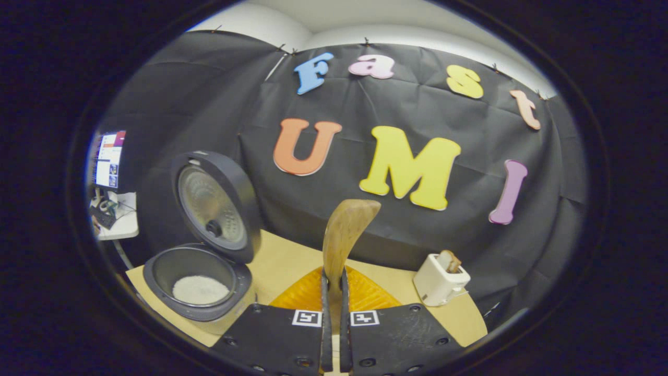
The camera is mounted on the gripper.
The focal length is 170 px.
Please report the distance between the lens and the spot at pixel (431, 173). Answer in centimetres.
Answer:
55.3 cm.
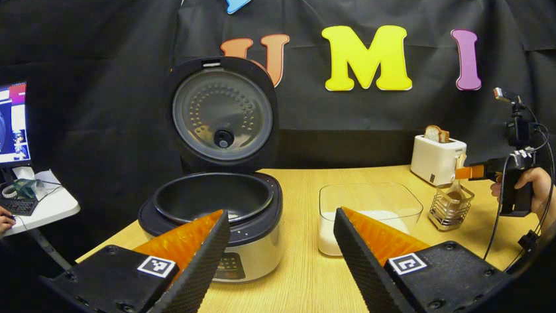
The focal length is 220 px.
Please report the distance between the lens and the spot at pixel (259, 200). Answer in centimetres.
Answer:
35.0 cm.
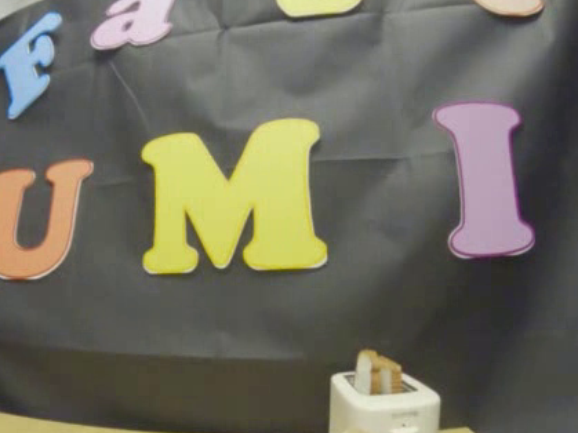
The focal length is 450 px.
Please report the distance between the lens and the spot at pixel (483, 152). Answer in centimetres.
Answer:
75.9 cm.
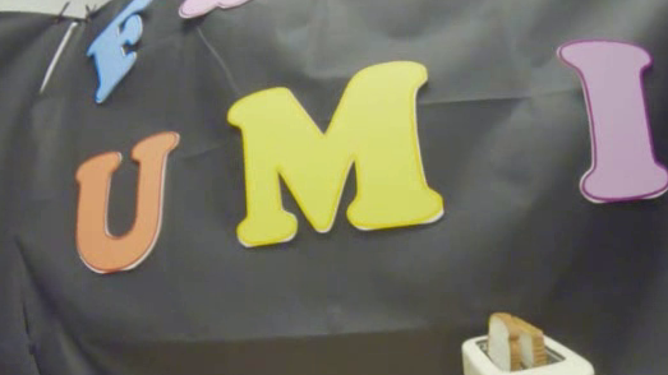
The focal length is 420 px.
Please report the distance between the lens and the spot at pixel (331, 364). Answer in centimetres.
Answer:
63.6 cm.
